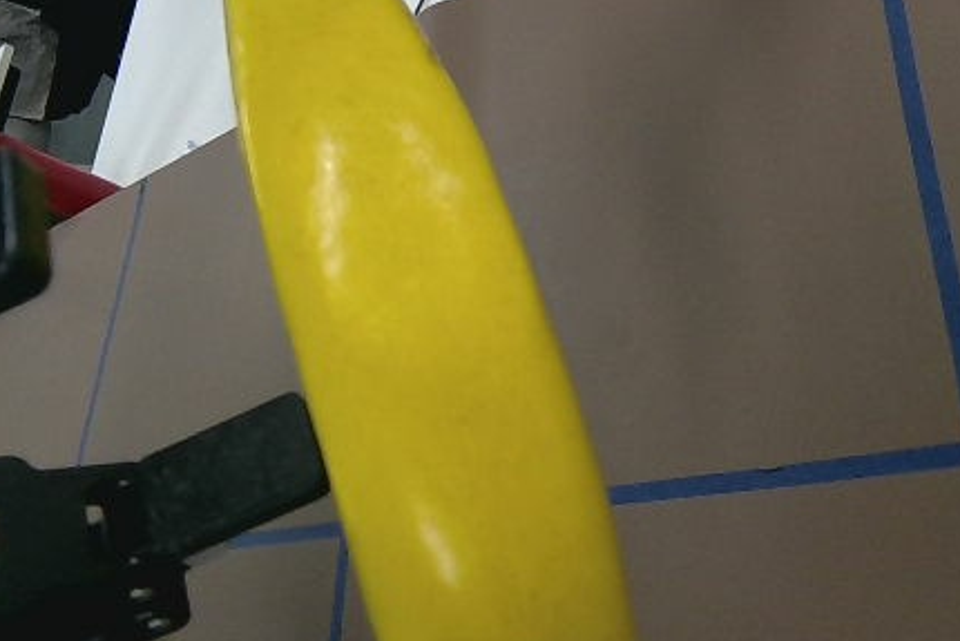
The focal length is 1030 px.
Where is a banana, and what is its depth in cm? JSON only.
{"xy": [469, 494], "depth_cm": 13.4}
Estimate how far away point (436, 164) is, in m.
0.16
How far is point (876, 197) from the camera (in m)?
0.50
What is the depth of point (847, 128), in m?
0.53
